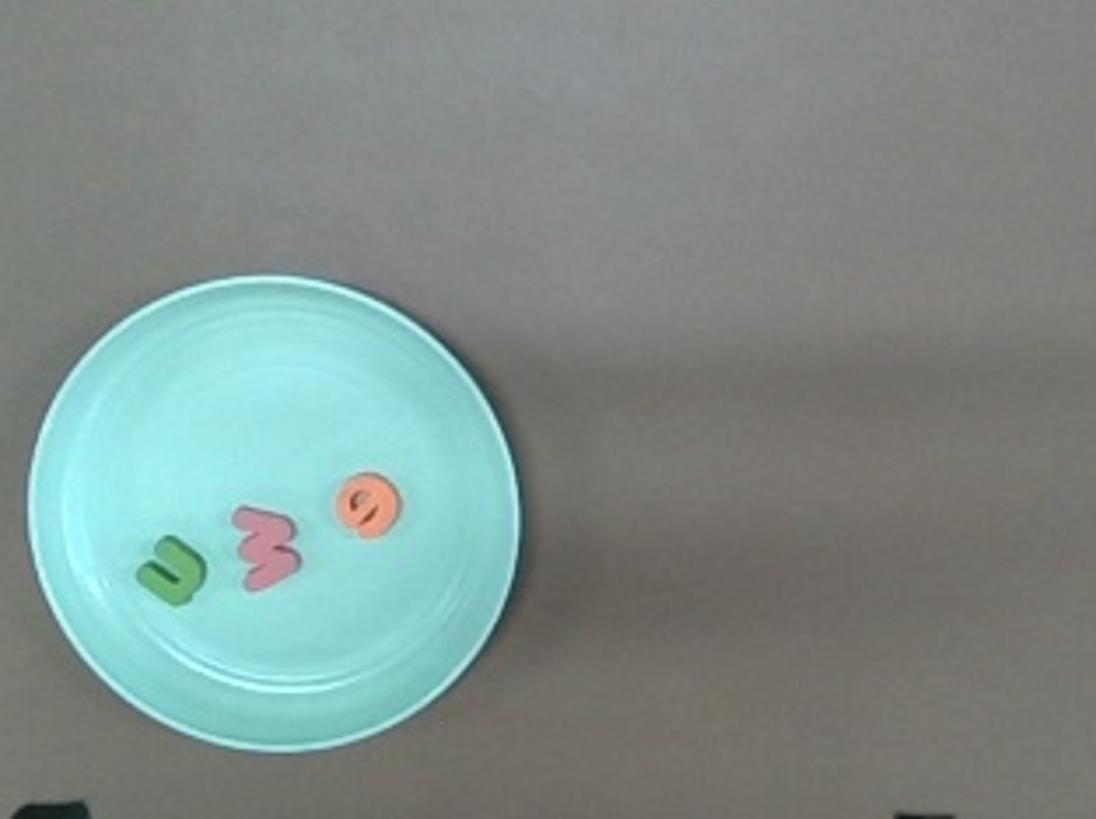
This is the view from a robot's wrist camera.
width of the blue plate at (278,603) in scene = 19.9 cm
